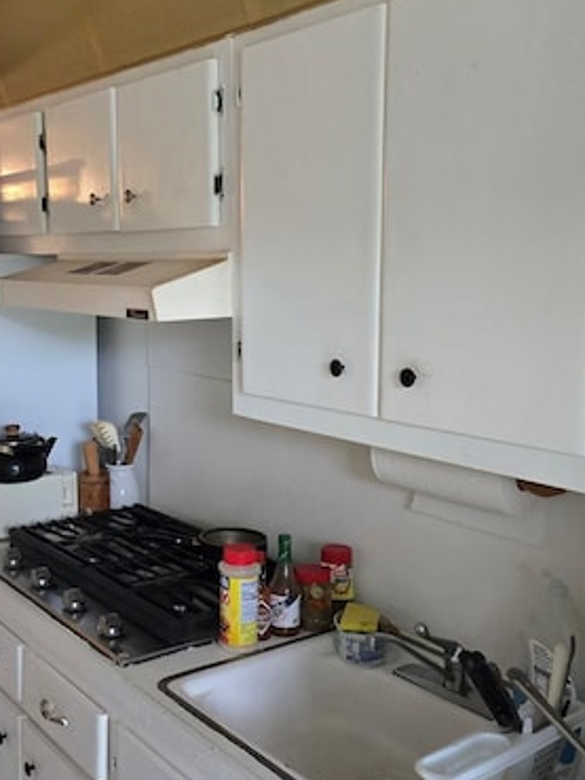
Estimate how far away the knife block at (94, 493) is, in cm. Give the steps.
Edge pixels: (94, 471), (94, 512)
True span ≈ 12.1 cm
Span in pixels = 512 - 471 = 41 px
Focal length ≈ 920 px
Depth = focal length * true span / span in pixels = 920 * 12.1 / 41 = 271.5 cm
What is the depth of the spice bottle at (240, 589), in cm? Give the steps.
Edge pixels: (240, 542), (240, 648)
True span ≈ 21.5 cm
Span in pixels = 648 - 542 = 106 px
Depth = focal length * true span / span in pixels = 920 * 21.5 / 106 = 186.6 cm
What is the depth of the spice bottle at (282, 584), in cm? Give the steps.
Edge pixels: (284, 533), (284, 636)
True span ≈ 21.3 cm
Span in pixels = 636 - 533 = 103 px
Depth = focal length * true span / span in pixels = 920 * 21.3 / 103 = 190.3 cm
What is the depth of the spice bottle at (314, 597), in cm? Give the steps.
Edge pixels: (311, 562), (319, 632)
True span ≈ 14.9 cm
Span in pixels = sqrt((319 - 311)^2 + (632 - 562)^2) = 70 px
Depth = focal length * true span / span in pixels = 920 * 14.9 / 70 = 195.8 cm
